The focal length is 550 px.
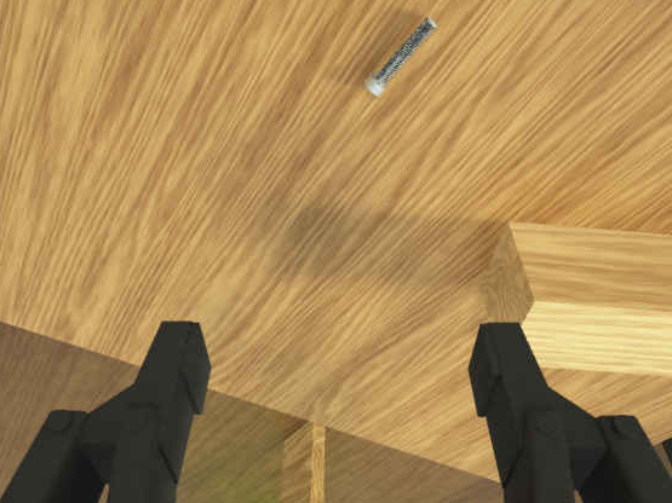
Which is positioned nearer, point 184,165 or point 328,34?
point 328,34

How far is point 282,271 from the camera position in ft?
0.878

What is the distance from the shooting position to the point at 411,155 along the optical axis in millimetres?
221

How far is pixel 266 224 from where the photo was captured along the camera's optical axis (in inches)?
9.70

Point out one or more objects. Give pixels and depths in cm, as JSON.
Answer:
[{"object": "block", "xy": [604, 298], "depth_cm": 21.6}, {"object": "bolt", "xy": [400, 57], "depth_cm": 18.7}]

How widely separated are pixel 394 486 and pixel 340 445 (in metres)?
0.353

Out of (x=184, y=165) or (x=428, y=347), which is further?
(x=428, y=347)

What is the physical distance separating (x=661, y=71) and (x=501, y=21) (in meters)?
0.062

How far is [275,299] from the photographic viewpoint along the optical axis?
28.2 centimetres

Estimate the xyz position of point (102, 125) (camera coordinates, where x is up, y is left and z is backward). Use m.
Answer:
(0.049, 0.091, -0.211)

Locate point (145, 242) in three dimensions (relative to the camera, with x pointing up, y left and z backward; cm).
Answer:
(0.4, 8.9, -25.4)

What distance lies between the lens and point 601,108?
207 mm

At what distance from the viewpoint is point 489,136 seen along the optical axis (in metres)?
0.215

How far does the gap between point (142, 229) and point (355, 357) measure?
0.463ft

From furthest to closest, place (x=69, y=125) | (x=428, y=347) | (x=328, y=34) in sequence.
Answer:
(x=428, y=347)
(x=69, y=125)
(x=328, y=34)

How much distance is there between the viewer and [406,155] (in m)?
0.221

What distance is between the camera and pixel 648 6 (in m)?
0.182

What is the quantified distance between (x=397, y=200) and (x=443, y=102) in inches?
1.89
